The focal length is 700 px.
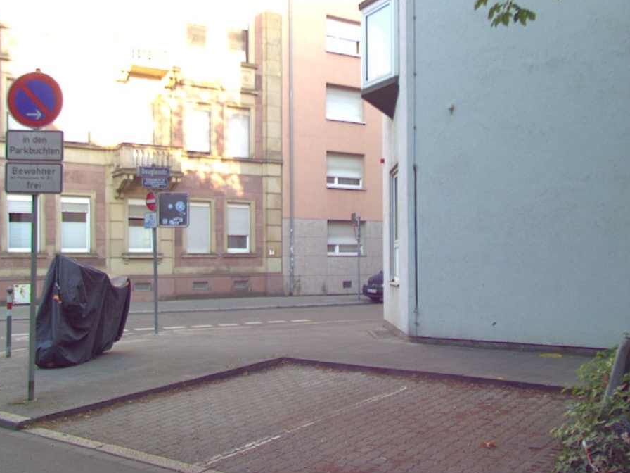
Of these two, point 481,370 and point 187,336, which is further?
point 187,336

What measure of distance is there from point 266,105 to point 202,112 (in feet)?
8.56

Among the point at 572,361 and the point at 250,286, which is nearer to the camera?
the point at 572,361

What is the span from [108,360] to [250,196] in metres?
16.8

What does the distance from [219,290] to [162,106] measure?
6715mm

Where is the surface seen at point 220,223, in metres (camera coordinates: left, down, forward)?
(3.53, -0.48, 25.86)

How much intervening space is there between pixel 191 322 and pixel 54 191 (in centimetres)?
1153

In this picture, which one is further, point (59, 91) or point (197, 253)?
point (197, 253)

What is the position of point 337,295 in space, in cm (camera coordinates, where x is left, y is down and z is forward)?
(-89, 235, 2865)

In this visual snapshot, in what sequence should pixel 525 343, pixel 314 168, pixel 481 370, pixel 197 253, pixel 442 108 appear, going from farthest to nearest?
pixel 314 168 > pixel 197 253 > pixel 442 108 > pixel 525 343 > pixel 481 370

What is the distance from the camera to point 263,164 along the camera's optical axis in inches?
1058

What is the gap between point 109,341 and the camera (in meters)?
10.5

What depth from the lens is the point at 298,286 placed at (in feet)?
90.4

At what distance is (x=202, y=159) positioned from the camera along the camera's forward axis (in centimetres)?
2551

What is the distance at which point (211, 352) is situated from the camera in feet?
35.3

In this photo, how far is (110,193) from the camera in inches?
922

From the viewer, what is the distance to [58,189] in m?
7.06

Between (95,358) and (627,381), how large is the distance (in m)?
7.10

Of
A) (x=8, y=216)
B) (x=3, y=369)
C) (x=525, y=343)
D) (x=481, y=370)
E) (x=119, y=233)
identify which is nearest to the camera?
(x=481, y=370)

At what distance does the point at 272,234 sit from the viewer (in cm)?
2692

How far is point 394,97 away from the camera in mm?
12505

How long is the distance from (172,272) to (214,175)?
389 centimetres

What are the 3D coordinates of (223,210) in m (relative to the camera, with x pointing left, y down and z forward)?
(3.40, -0.96, 25.92)
